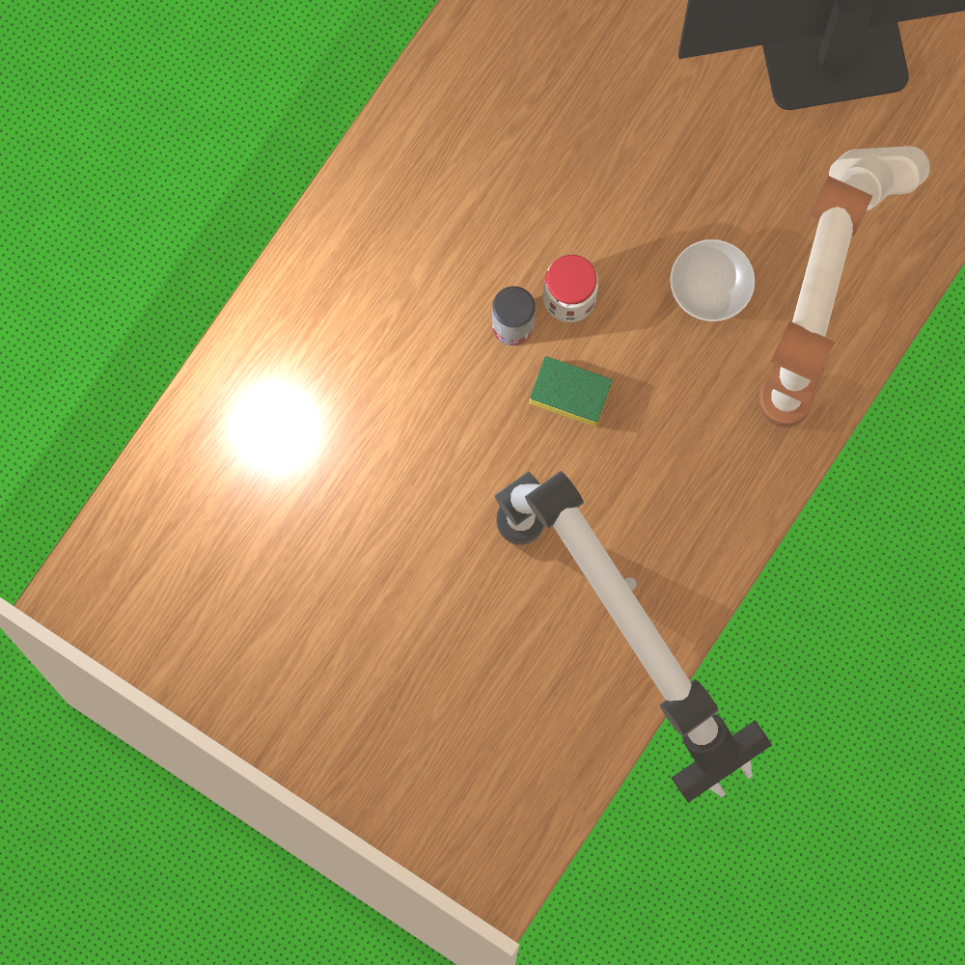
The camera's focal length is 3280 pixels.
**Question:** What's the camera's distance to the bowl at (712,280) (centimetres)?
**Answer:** ~518 cm

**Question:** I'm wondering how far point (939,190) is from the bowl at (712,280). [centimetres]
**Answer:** ~39 cm

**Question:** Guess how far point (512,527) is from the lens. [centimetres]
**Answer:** ~506 cm

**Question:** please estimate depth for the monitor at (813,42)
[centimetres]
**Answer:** ~526 cm

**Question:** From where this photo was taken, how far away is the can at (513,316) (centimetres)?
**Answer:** ~505 cm

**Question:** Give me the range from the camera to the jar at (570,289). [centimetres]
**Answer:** ~506 cm

